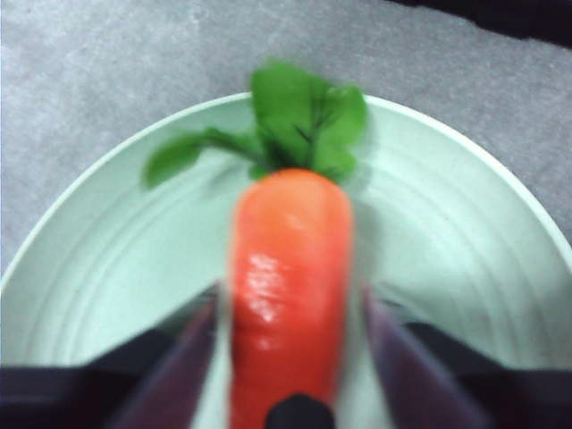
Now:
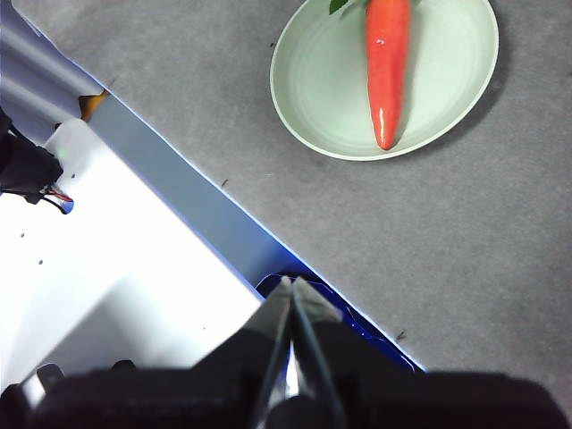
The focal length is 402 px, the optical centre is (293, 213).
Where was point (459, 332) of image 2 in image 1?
out of view
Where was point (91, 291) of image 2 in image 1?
out of view
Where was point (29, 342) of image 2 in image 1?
out of view
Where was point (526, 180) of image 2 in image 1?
out of view
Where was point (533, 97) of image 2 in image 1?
out of view
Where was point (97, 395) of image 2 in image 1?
on the gripper
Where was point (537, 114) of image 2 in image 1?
out of view
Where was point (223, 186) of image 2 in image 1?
out of view
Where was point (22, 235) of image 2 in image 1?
out of view
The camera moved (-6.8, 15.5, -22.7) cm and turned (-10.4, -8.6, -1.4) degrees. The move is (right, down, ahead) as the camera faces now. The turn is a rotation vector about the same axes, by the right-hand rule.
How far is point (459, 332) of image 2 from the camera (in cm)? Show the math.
Same point in image 1: out of view, so can't triangulate
Estimated depth ≈ 30.1 cm
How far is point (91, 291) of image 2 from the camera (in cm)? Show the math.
Same point in image 1: out of view, so can't triangulate
Estimated depth ≈ 43.2 cm
